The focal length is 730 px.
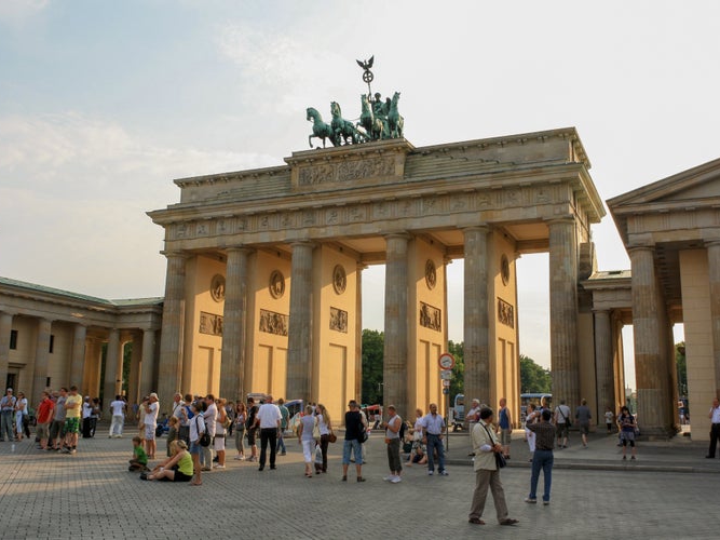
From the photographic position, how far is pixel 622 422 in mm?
22720

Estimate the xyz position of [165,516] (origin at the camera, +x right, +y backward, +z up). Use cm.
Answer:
(-319, -1209, -405)

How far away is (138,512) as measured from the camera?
492 inches

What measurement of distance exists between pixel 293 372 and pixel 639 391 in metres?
22.3

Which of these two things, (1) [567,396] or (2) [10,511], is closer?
(2) [10,511]

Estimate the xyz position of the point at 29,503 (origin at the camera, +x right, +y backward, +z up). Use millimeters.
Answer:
(-5891, -13163, -4168)

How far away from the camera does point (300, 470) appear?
2081cm

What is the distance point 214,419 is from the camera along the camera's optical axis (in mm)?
19986

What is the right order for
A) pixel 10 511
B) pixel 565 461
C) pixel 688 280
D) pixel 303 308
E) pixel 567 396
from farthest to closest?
pixel 303 308 → pixel 567 396 → pixel 688 280 → pixel 565 461 → pixel 10 511

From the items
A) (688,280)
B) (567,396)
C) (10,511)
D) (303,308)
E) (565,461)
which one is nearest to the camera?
(10,511)

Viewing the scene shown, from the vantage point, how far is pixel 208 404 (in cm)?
2038

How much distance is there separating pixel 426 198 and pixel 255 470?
25893mm

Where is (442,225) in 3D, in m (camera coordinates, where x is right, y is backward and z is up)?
(4.81, -42.87, 2.63)

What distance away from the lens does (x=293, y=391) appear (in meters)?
44.8

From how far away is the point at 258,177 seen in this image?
1975 inches

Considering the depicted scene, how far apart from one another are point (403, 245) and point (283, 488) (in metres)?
28.7

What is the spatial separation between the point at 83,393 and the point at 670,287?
45.5 metres

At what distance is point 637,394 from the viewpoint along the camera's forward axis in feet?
94.4

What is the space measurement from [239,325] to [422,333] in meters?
11.9

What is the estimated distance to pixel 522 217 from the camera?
4080 centimetres

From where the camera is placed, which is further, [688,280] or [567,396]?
[567,396]

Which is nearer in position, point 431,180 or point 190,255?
point 431,180

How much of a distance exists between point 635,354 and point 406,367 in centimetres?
1614
